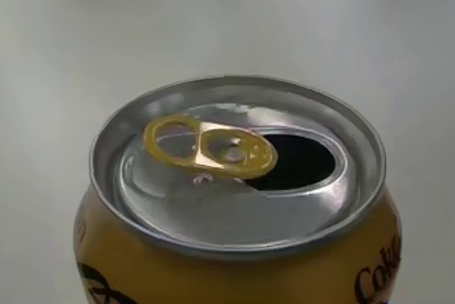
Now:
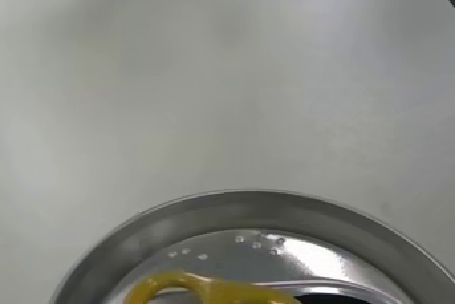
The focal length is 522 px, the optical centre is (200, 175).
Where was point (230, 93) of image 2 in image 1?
[227, 53]
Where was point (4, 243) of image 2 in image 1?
[30, 182]
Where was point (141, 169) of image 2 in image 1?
hidden
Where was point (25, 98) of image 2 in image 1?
[40, 62]
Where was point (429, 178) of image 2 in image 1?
[406, 121]
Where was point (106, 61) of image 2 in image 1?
[113, 28]
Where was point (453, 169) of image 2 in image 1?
[428, 113]
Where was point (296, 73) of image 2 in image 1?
[289, 34]
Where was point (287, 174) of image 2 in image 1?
hidden
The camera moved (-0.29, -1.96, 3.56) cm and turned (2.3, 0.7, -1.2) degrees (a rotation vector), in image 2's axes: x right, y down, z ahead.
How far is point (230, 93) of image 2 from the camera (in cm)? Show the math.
In image 1: (227, 53)
Lens distortion: small
Corrected for the turn = (227, 53) rotated by (-2.3, -0.7, 1.2) degrees = (223, 75)
Parallax in y = 75 − 93 = -18 px
Pixels from centre = 75 − 175 = -100 px
Depth = (focal length × move down − pixels from centre × move ahead) ÷ parallax = (522 × (-1.96) − (-100) × 3.56) ÷ (-18) = (-1023.12 − (-356)) ÷ (-18) = -667.12 ÷ (-18) = 37.1 cm
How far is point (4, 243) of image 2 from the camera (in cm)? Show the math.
In image 1: (30, 182)
Lens distortion: small
Corrected for the turn = (30, 182) rotated by (-2.3, -0.7, 1.2) degrees = (22, 199)
Parallax in y = 199 − 243 = -44 px
Pixels from centre = 199 − 175 = 24 px
Depth = (focal length × move down − pixels from centre × move ahead) ÷ parallax = (522 × (-1.96) − 24 × 3.56) ÷ (-44) = (-1023.12 − 85.44) ÷ (-44) = -1108.56 ÷ (-44) = 25.2 cm
